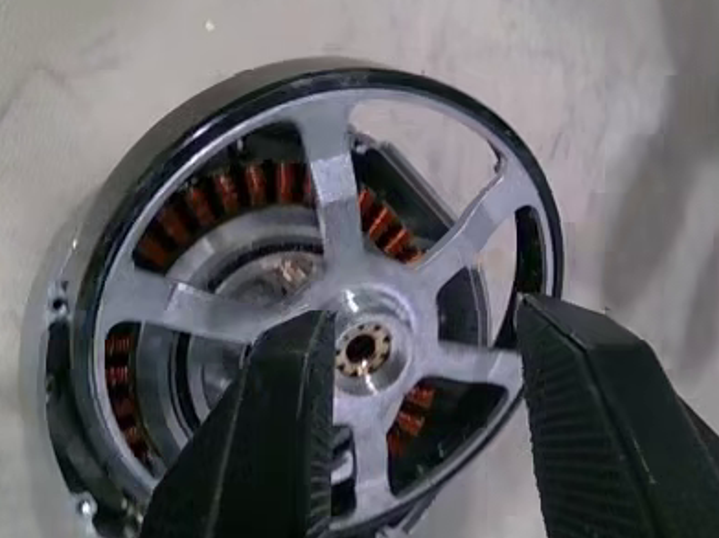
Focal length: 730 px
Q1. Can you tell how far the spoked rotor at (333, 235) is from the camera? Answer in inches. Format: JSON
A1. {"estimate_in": 4.3}

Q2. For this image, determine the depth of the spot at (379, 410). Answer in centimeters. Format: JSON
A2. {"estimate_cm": 11.6}

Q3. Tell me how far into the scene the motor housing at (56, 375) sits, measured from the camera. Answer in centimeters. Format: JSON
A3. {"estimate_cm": 11.8}

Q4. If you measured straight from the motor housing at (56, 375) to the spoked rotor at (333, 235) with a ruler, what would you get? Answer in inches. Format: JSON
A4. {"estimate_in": 2.0}

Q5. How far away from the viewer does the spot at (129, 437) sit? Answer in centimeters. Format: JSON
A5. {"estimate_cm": 12.2}

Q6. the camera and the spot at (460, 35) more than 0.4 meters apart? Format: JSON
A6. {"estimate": false}

